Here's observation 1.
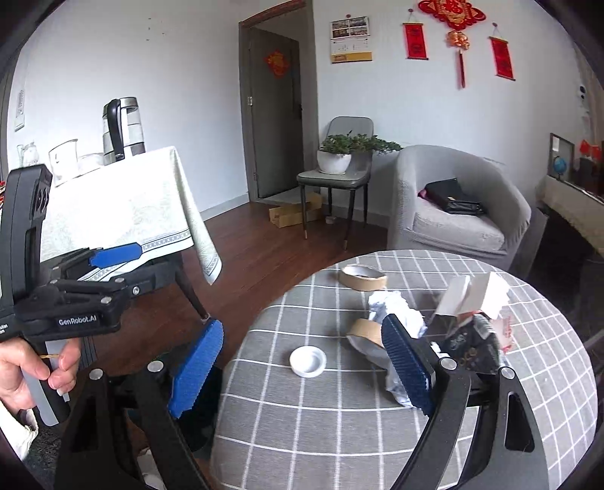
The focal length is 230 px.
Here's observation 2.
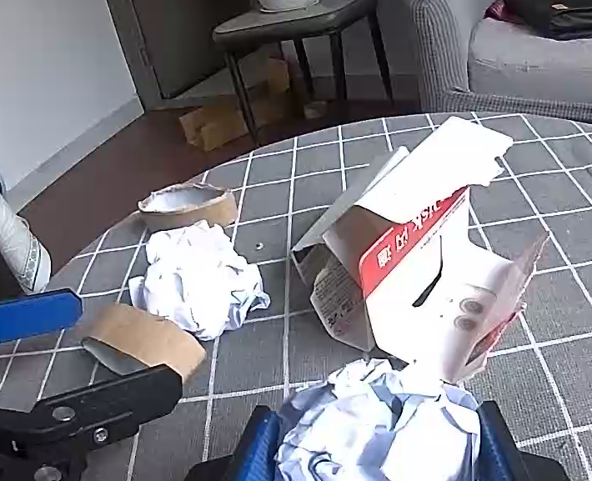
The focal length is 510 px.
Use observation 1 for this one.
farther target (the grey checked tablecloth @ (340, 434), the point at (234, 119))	The point at (234, 119).
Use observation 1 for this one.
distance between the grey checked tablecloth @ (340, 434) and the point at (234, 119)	7.9 ft.
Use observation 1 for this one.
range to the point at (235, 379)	0.6 ft.
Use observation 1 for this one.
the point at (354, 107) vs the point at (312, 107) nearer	The point at (354, 107).
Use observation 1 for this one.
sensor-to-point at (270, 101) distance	6.9 ft.
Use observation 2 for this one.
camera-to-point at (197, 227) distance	0.8 ft.
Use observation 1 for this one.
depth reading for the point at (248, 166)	7.4 ft.
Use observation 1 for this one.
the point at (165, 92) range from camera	4.2 ft.
